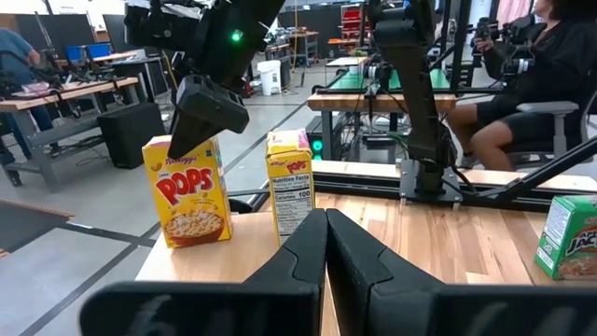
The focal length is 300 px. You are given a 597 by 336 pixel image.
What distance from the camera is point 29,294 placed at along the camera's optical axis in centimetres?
168.3

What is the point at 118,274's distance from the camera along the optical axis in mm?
1775

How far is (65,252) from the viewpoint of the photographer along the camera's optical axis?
6.576 feet

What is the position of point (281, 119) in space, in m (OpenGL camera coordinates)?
(-0.280, 0.754, -4.413)

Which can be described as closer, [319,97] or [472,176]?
[472,176]

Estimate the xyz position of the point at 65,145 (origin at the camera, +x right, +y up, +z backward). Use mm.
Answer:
(-2744, 300, -3494)

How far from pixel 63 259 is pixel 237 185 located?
4.303ft

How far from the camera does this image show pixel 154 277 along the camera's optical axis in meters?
0.310

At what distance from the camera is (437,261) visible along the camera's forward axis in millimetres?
503

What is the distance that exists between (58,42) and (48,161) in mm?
1807

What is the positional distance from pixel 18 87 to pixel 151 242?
2443 mm

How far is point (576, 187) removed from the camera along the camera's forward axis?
650mm

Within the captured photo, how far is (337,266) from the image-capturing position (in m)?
0.084

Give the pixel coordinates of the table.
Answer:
[373, 238]

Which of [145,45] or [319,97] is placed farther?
[319,97]

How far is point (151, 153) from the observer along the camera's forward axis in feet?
1.001

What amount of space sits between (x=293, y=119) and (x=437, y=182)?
147.76 inches

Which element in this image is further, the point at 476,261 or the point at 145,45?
the point at 476,261
